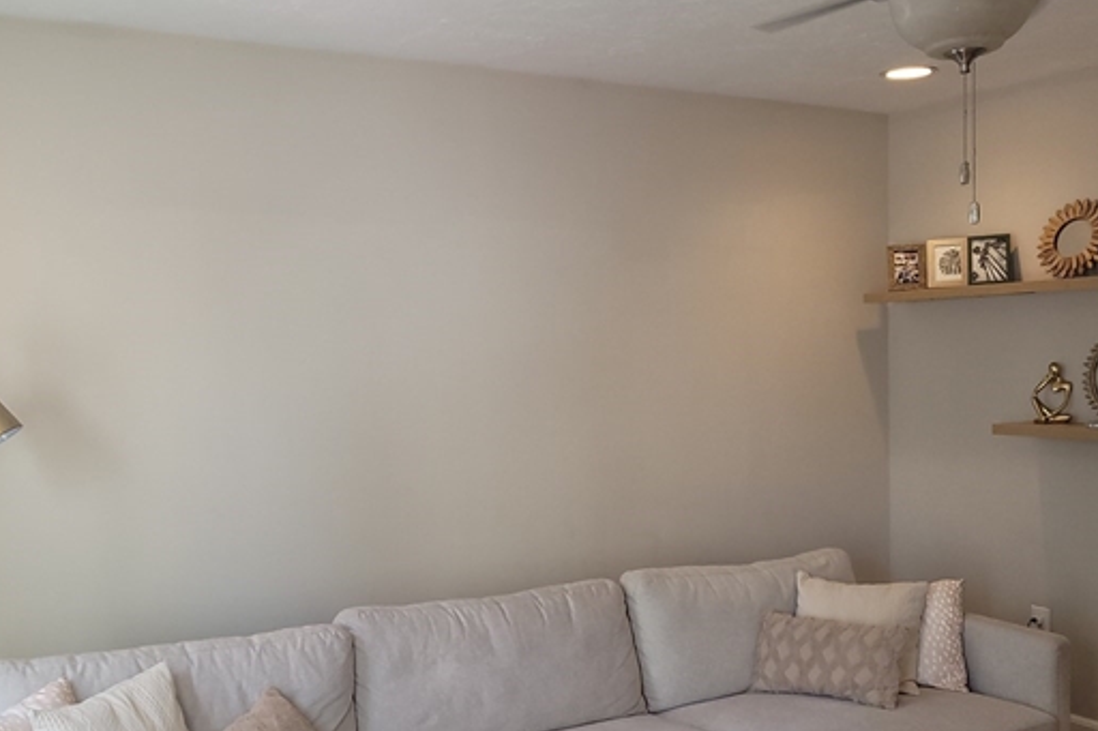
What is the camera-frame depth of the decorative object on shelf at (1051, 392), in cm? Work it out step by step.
Edges: (1052, 361), (1052, 424)
Real size across the view ~ 22.2 cm
Size in the image = 424 - 361 = 63 px
Focal length ~ 1240 px
Distance from the camera = focal length * real size / size in the image = 1240 * 22.2 / 63 = 437.0 cm
